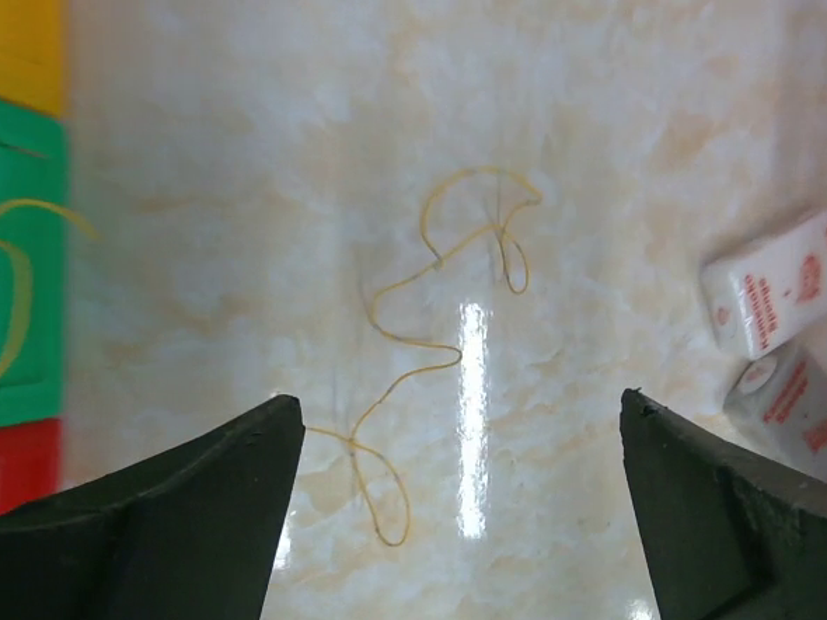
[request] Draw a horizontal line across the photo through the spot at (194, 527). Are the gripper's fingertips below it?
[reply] no
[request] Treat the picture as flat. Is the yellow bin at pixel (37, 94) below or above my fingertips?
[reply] above
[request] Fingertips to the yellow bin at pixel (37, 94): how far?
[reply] 201 mm
